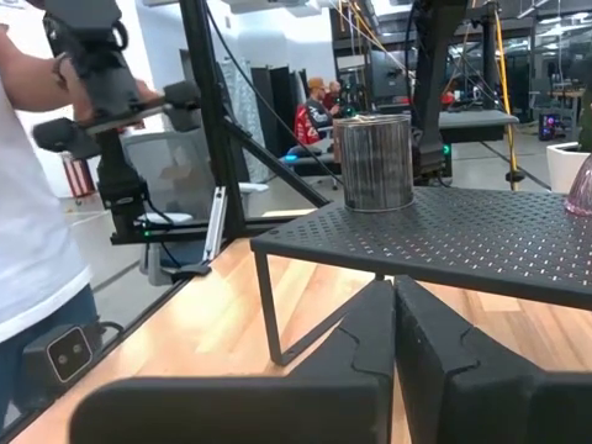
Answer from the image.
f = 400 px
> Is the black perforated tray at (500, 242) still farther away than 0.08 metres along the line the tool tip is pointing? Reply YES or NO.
YES
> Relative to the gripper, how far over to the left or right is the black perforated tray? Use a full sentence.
Taken left-right from the claw, the black perforated tray is located 0.097 metres right.
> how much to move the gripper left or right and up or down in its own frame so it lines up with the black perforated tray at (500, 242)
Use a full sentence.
To center the black perforated tray at (500, 242) on the tool axis, the gripper moves 0.097 metres right and 0.062 metres down.
